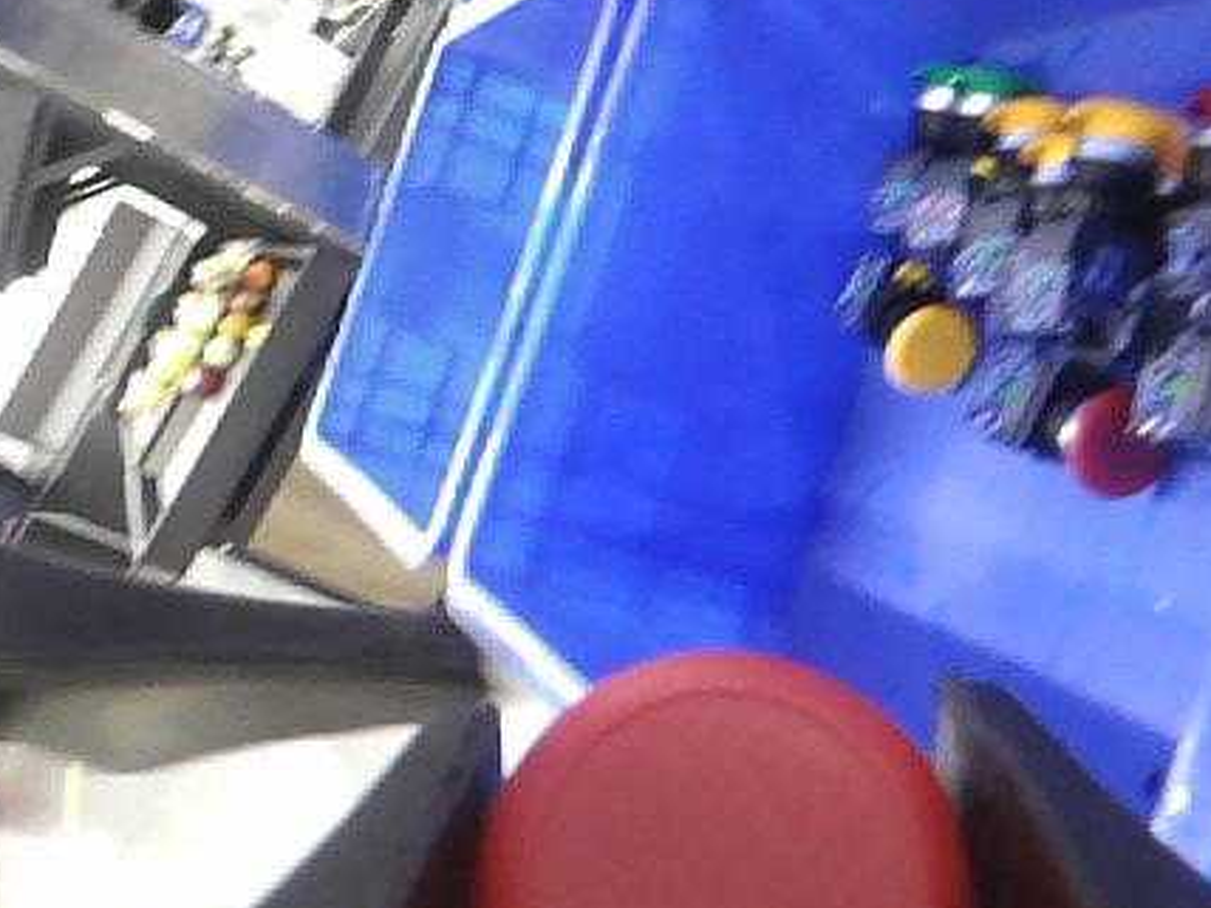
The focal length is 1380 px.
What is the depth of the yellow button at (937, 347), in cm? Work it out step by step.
Actual size ≈ 3.5 cm
Opposite edges: (887, 347), (977, 347)
Size in pixels = 977 − 887 = 90 px
Distance = focal length × actual size / size in pixels = 1380 × 3.5 / 90 = 53.7 cm
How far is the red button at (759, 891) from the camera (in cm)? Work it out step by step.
Actual size ≈ 3.2 cm
Opposite edges: (479, 891), (969, 891)
Size in pixels = 969 − 479 = 490 px
Distance = focal length × actual size / size in pixels = 1380 × 3.2 / 490 = 9.0 cm
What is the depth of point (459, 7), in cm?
93.3
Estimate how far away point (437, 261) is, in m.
0.939
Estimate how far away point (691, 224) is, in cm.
59.1
